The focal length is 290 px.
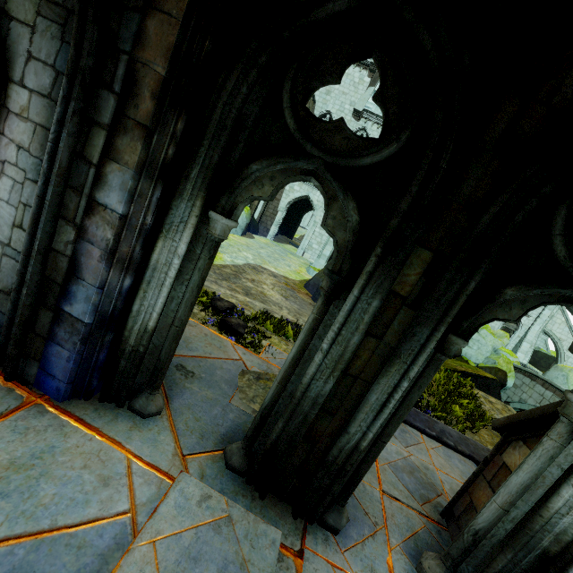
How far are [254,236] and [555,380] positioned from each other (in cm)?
2638

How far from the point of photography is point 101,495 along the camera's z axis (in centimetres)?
217

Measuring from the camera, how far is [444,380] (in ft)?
26.5

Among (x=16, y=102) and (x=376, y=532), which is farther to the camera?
(x=376, y=532)

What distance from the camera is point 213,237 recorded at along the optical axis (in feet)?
8.38

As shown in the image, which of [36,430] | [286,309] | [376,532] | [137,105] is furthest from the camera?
[286,309]

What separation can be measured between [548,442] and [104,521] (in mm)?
3505

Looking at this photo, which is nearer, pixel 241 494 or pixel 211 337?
pixel 241 494

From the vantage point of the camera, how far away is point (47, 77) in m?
2.24

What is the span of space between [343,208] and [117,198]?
178 centimetres

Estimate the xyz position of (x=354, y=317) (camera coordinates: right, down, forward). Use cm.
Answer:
(55, 25, 233)

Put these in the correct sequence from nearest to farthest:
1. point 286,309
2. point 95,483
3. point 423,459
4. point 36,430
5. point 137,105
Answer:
point 137,105 < point 95,483 < point 36,430 < point 423,459 < point 286,309

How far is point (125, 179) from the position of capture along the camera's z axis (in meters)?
2.19

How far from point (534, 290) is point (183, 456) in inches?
132

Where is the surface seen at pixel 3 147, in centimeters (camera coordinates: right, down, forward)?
(-239, -118, 242)

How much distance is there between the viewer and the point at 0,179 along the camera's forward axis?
8.11ft

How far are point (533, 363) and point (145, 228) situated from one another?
131 ft

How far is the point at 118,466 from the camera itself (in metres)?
2.42

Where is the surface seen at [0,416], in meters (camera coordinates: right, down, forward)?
(-2.35, 1.07, 2.35)

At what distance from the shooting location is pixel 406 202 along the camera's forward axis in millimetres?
2115

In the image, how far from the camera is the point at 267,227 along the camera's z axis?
25297 mm

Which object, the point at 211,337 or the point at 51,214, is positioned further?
the point at 211,337

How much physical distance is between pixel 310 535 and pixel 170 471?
4.65 feet
